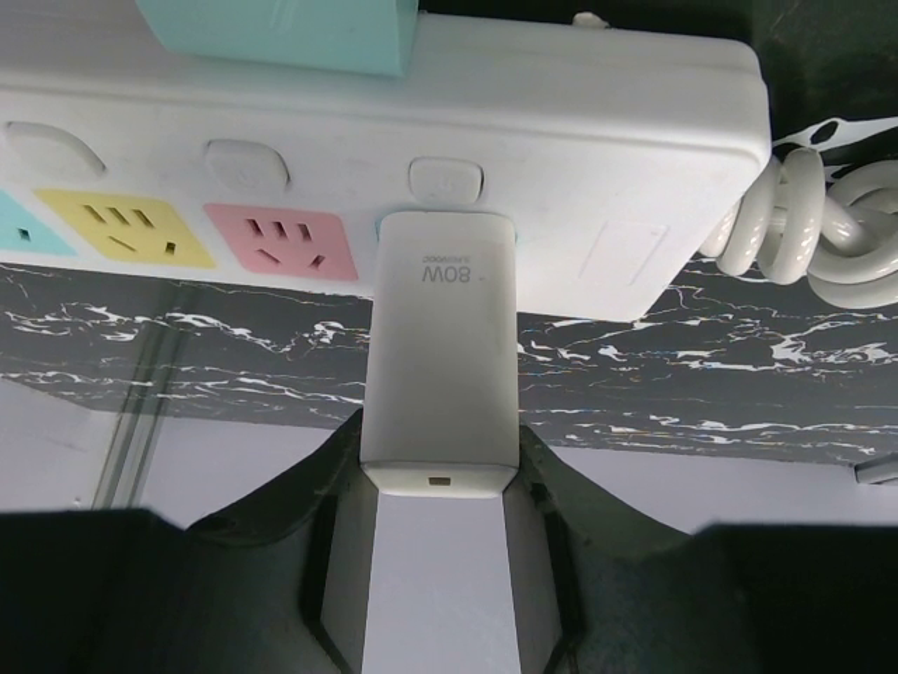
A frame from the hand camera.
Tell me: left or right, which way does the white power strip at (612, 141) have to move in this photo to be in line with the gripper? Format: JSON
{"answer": "left"}
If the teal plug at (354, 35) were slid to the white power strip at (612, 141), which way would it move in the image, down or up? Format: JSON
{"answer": "down"}
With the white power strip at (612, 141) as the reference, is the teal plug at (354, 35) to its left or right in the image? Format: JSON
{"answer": "left"}
